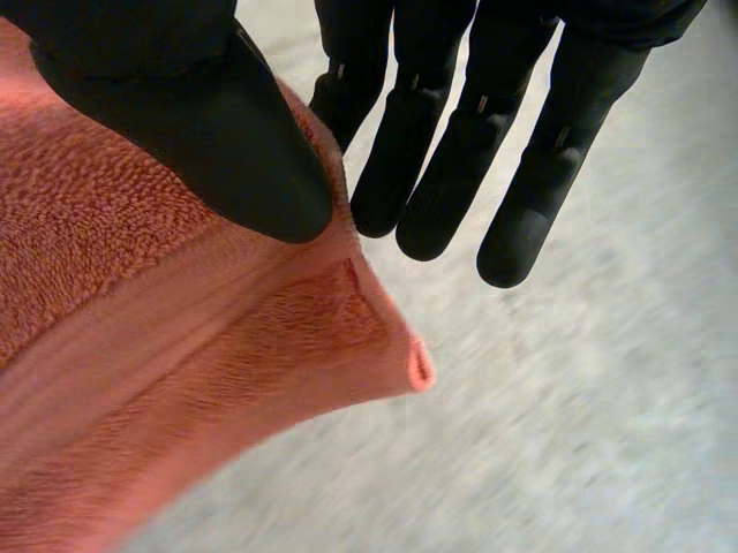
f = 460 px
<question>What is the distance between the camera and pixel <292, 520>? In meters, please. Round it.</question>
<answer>about 0.52 meters</answer>
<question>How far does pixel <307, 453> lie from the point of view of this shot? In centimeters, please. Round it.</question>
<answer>about 54 centimeters</answer>
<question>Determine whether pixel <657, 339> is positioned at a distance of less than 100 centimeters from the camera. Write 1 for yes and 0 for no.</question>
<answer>1</answer>
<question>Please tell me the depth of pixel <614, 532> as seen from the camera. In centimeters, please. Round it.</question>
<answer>about 66 centimeters</answer>
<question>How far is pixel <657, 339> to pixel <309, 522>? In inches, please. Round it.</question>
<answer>about 25 inches</answer>
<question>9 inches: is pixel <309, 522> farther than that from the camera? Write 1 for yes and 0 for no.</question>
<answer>1</answer>
